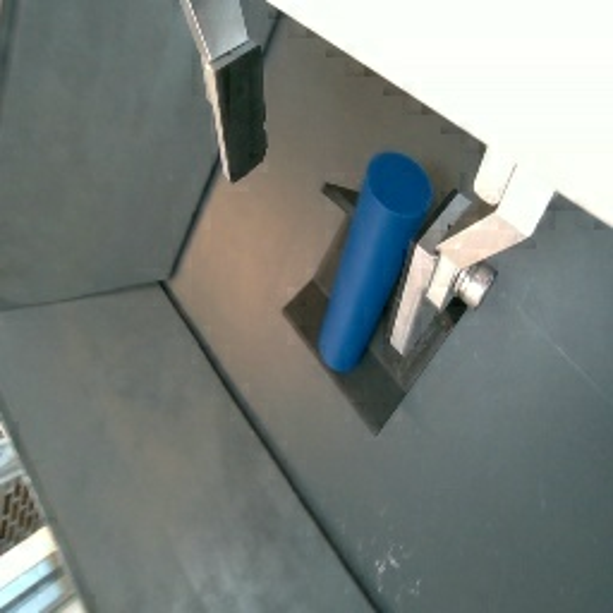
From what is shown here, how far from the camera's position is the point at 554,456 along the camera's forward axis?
283mm

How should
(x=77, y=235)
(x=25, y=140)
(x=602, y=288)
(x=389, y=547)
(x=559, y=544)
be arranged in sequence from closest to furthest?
(x=602, y=288) < (x=559, y=544) < (x=389, y=547) < (x=25, y=140) < (x=77, y=235)

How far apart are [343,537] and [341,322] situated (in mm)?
196

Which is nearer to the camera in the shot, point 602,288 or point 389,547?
point 602,288

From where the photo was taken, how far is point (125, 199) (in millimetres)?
423

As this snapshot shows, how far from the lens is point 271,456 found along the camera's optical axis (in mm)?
420

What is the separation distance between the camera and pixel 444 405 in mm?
321

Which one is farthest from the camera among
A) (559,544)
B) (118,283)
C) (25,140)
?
(118,283)

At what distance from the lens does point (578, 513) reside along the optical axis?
27.9 cm

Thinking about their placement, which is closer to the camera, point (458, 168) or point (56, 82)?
point (458, 168)

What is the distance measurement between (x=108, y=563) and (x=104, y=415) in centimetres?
11.6

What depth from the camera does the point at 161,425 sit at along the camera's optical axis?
41.8cm

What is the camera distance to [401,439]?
0.343m

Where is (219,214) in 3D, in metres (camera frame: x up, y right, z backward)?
(0.079, -0.092, -0.426)

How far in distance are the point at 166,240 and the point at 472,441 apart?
0.366 metres

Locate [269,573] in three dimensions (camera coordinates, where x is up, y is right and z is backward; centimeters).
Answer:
(-20.0, -3.0, -37.1)

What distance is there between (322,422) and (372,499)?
0.073 m

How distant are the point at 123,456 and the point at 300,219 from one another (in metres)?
0.272

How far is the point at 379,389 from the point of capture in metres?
0.329

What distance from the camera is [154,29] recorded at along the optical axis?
1.163 feet

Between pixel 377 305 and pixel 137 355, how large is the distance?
312 millimetres

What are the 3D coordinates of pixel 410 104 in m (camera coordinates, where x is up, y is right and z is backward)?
(0.128, 0.093, -0.312)
